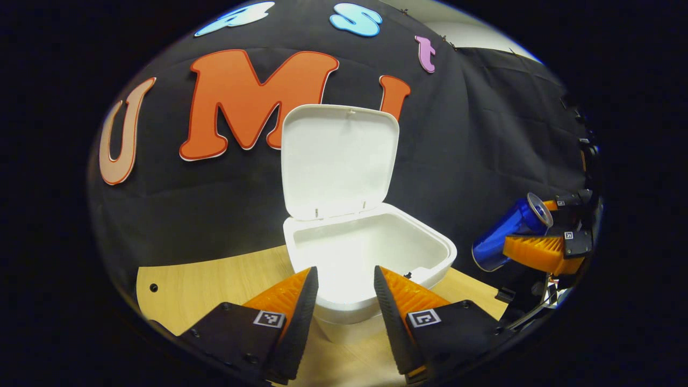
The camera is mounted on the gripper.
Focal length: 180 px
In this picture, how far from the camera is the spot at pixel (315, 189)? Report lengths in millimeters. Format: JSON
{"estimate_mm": 258}
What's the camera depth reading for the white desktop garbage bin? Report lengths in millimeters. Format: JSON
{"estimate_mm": 363}
